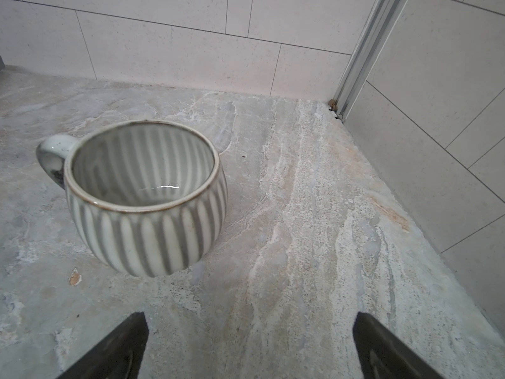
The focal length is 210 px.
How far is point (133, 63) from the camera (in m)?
0.352
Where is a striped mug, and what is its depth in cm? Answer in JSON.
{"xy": [146, 213], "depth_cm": 10.8}
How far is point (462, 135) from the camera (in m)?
0.265
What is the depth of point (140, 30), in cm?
32.6
